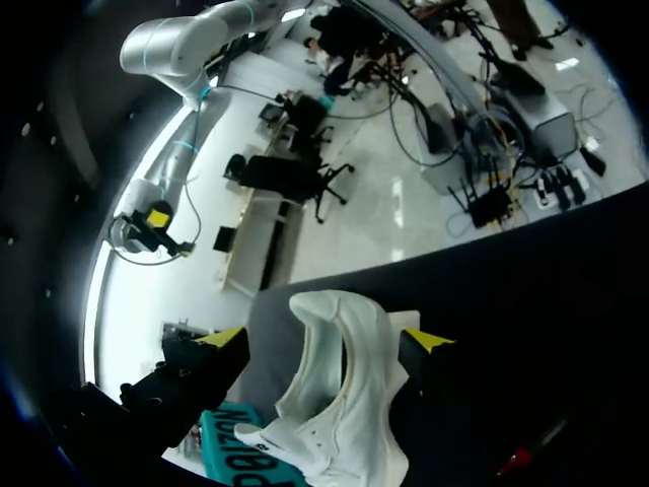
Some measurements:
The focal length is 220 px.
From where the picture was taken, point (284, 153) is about 3.27 meters away.
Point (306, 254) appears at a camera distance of 2.34 meters.
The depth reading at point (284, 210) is 3.56 meters.
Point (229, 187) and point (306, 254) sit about 1.85 meters from each other.
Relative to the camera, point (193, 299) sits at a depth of 2.44 meters.
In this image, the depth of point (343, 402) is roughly 0.14 meters.
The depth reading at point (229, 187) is 3.09 meters.
